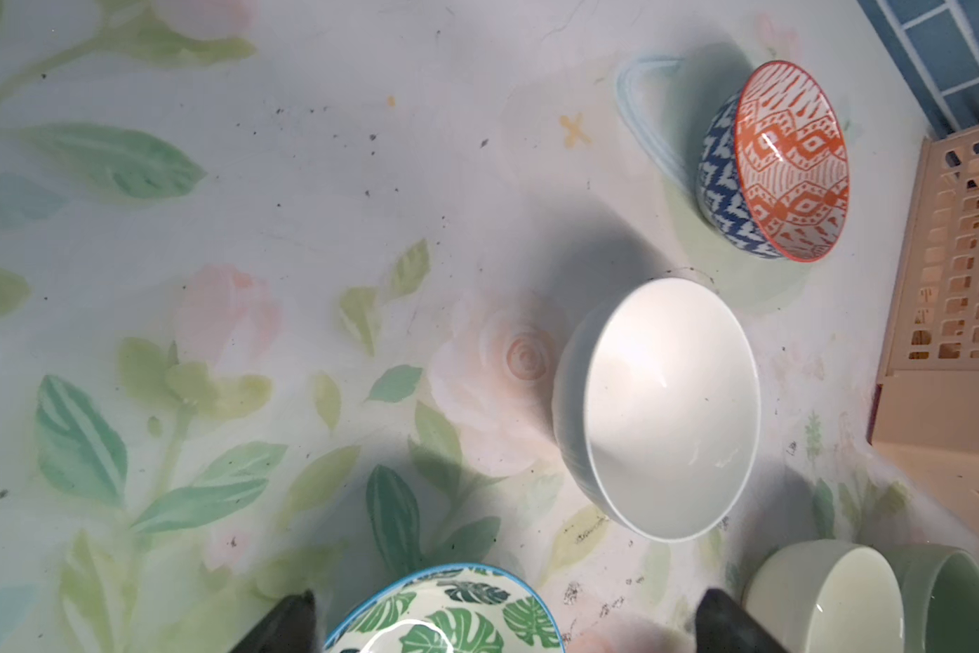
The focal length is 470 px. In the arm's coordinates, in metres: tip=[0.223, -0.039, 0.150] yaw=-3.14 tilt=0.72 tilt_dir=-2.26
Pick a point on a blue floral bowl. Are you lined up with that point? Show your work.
Blue floral bowl: at (450, 648)
Where the gripper would land if lowered vertically: (354, 465)
Error right in the image ≈ 0.044 m
Error up in the image ≈ -0.083 m
Image right, in the arm's axes = (cos(yaw), sin(yaw)) = (cos(-3.14), sin(-3.14)) = (-1.000, -0.002)
Image up, in the arm's axes = (-sin(yaw), cos(yaw)) = (0.002, -1.000)
Move = error right × image right + error up × image up = 0.044 × (-1.000, -0.002) + (-0.083) × (0.002, -1.000) = (-0.044, 0.083) m
New position = tip + move = (0.223, -0.039) + (-0.044, 0.083) = (0.179, 0.044) m
Length of the move = √((-0.044)² + 0.083²) = 0.094 m
Lined up (within 0.02 m)? 0.094 ≥ 0.02, so no
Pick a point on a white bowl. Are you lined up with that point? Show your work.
White bowl: at (820, 572)
Where the gripper would land if lowered vertically: (354, 465)
Error right in the image ≈ 0.268 m
Error up in the image ≈ -0.077 m
Image right, in the arm's axes = (cos(yaw), sin(yaw)) = (cos(-3.14), sin(-3.14)) = (-1.000, -0.002)
Image up, in the arm's axes = (-sin(yaw), cos(yaw)) = (0.002, -1.000)
Move = error right × image right + error up × image up = 0.268 × (-1.000, -0.002) + (-0.077) × (0.002, -1.000) = (-0.268, 0.076) m
New position = tip + move = (0.223, -0.039) + (-0.268, 0.076) = (-0.045, 0.037) m
Length of the move = √((-0.268)² + 0.076²) = 0.279 m
Lined up (within 0.02 m)? 0.279 ≥ 0.02, so no
